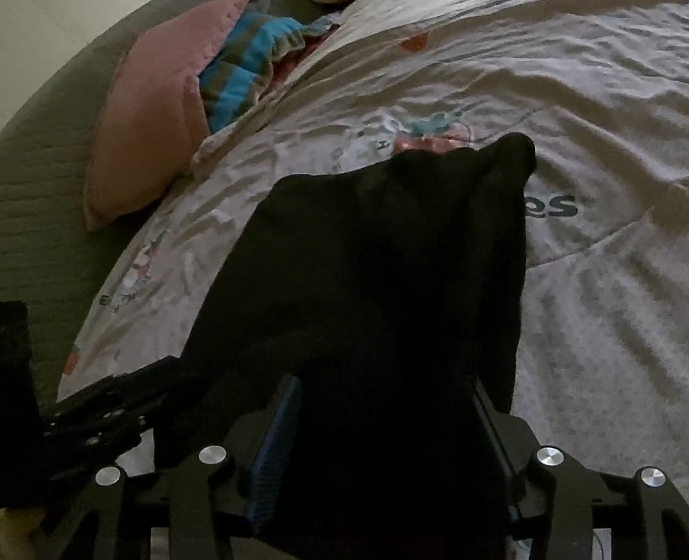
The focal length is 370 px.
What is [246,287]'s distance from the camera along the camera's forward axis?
22.1cm

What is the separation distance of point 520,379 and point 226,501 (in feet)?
0.388

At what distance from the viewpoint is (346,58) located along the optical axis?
52.1 centimetres

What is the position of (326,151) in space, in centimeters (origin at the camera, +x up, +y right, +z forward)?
(14.5, -2.3, 40.0)

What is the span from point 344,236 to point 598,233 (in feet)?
0.433

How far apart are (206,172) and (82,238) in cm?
44.8

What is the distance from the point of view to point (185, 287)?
1.449ft

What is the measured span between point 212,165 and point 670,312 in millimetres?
720

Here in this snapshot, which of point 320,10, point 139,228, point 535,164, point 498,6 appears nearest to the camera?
point 535,164

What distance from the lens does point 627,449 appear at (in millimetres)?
91

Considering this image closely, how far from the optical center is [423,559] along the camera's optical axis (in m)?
0.102

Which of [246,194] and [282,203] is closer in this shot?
[282,203]

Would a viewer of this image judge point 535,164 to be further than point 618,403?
Yes

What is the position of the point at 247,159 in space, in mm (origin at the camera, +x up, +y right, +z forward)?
(192, -156, 554)

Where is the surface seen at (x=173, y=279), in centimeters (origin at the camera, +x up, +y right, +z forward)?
(0.3, -24.4, 48.6)

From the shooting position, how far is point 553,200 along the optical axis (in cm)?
17.5

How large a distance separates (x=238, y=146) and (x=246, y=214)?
0.278 m

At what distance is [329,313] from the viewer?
0.164m

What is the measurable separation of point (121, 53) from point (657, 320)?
4.504 feet

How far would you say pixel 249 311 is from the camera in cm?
20.1

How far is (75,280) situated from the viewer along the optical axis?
0.769 m

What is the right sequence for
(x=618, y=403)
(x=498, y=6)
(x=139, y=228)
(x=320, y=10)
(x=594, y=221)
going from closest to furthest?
(x=618, y=403) < (x=594, y=221) < (x=498, y=6) < (x=139, y=228) < (x=320, y=10)

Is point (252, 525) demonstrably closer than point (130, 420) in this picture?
Yes
